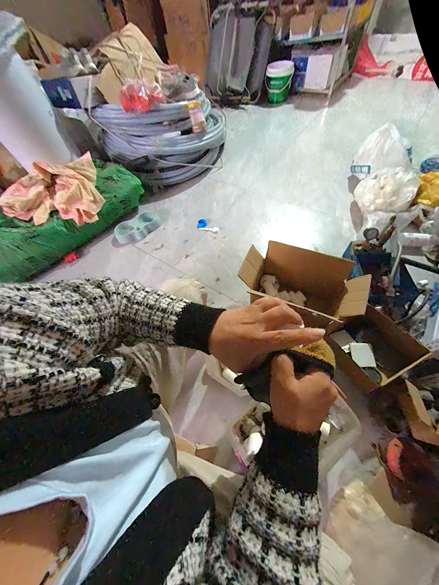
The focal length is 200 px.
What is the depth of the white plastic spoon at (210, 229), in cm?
126.8
